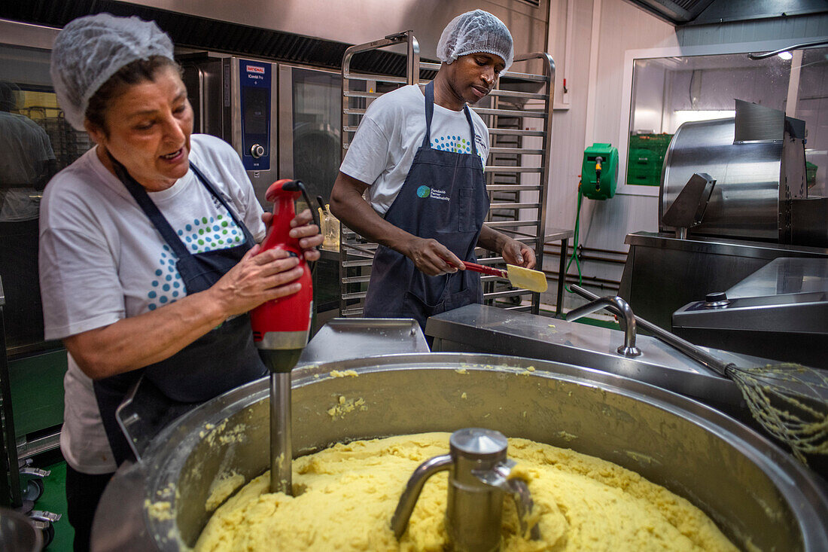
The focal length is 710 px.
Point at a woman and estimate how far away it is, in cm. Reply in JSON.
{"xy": [147, 250], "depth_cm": 148.0}
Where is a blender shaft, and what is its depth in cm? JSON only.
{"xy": [280, 434], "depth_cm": 128.8}
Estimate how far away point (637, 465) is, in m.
1.542
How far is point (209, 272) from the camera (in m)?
1.571
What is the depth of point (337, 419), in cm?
161.9
